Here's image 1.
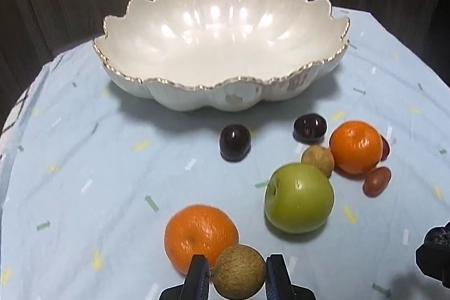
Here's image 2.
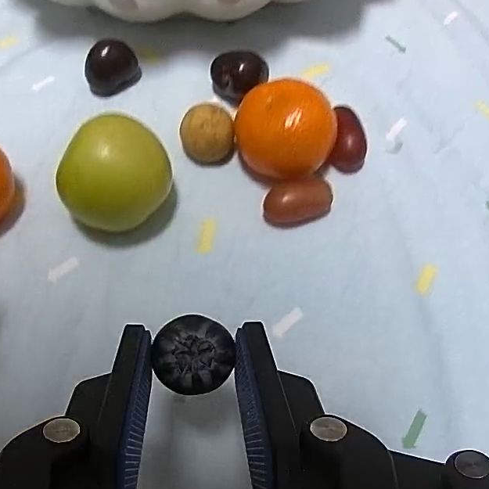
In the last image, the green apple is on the left.
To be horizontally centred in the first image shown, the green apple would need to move left.
